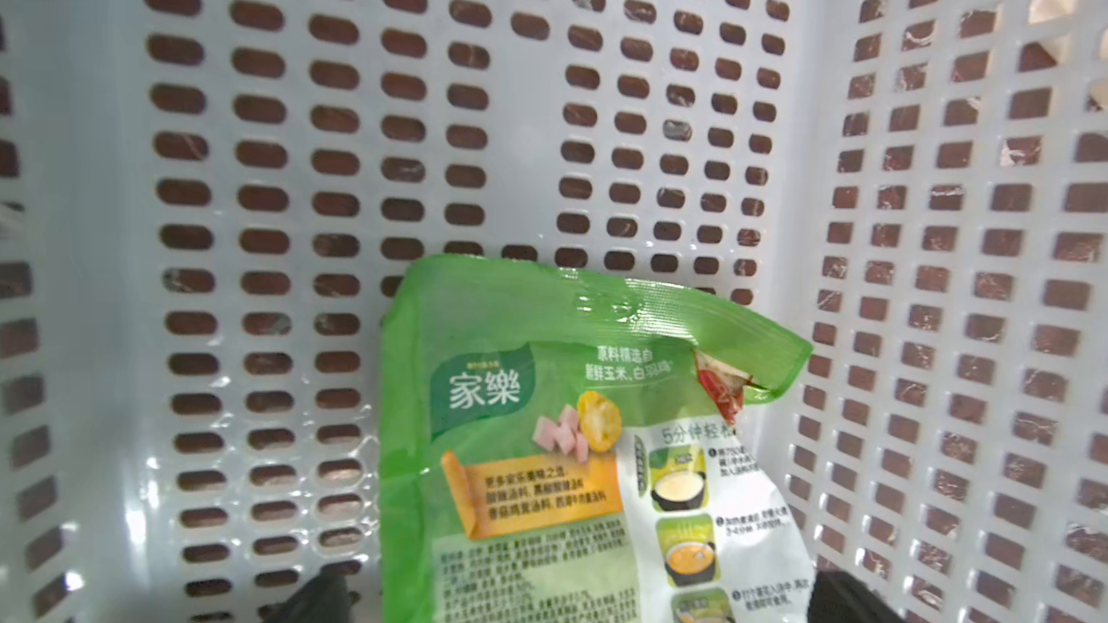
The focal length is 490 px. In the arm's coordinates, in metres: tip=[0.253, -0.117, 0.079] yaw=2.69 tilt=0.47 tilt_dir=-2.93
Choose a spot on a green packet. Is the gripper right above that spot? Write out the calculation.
Green packet: at (596, 565)
Spot straight below the gripper: (541, 521)
Gap right in the image ≈ 0.013 m
Gap up in the image ≈ -0.010 m
Image right, in the arm's axes = (cos(yaw), sin(yaw)) = (cos(2.69), sin(2.69)) = (-0.900, 0.436)
Image up, in the arm's axes = (-sin(yaw), cos(yaw)) = (-0.436, -0.900)
Move = gap right × image right + gap up × image up = 0.013 × (-0.900, 0.436) + (-0.010) × (-0.436, -0.900) = (-0.007, 0.015) m
Goal = tip + move = (0.253, -0.117) + (-0.007, 0.015) = (0.246, -0.102) m
Distance to move = √((-0.007)² + 0.015²) = 0.017 m
Lined up (within 0.02 m)? 0.017 < 0.02, so yes
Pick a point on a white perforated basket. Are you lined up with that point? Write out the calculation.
White perforated basket: at (910, 115)
Spot straight below the gripper: (541, 521)
Gap right in the image ≈ 0.112 m
Gap up in the image ≈ 0.094 m
Image right, in the arm's axes = (cos(yaw), sin(yaw)) = (cos(2.69), sin(2.69)) = (-0.900, 0.436)
Image up, in the arm's axes = (-sin(yaw), cos(yaw)) = (-0.436, -0.900)
Move = gap right × image right + gap up × image up = 0.112 × (-0.900, 0.436) + 0.094 × (-0.436, -0.900) = (-0.142, -0.036) m
Goal = tip + move = (0.253, -0.117) + (-0.142, -0.036) = (0.111, -0.153) m
Distance to move = √((-0.142)² + (-0.036)²) = 0.146 m
Lined up (within 0.02 m)? 0.146 ≥ 0.02, so no
